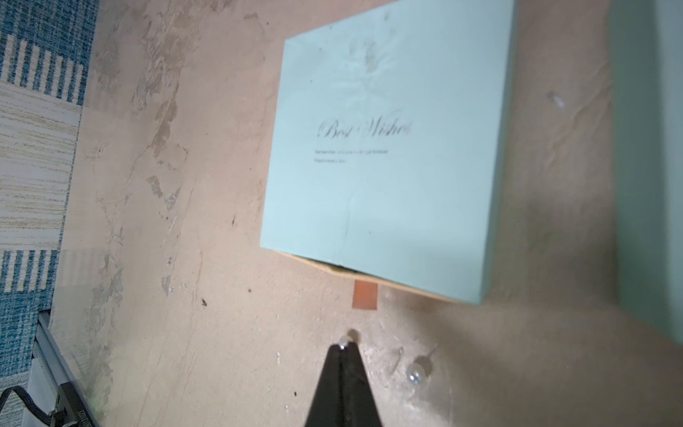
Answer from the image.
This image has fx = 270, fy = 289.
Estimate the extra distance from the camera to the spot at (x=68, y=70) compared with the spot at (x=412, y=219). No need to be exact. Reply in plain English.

From the camera, the spot at (x=68, y=70) is more distant than the spot at (x=412, y=219) by 388 mm.

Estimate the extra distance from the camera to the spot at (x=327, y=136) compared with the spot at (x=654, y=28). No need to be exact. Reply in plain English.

From the camera, the spot at (x=327, y=136) is more distant than the spot at (x=654, y=28) by 56 mm.

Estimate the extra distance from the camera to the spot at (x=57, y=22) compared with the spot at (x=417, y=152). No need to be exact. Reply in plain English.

From the camera, the spot at (x=57, y=22) is more distant than the spot at (x=417, y=152) by 368 mm.

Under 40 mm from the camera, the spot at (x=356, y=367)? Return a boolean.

False

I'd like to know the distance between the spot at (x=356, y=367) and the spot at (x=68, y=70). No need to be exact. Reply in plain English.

Between the spot at (x=356, y=367) and the spot at (x=68, y=70), the distance is 704 mm.

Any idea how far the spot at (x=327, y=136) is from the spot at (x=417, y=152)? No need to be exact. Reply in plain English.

Measured point to point, the spot at (x=327, y=136) and the spot at (x=417, y=152) are 41 mm apart.

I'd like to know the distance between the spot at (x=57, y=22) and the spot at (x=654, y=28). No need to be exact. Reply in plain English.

Going straight from the spot at (x=57, y=22) to the spot at (x=654, y=28) covers 750 mm.

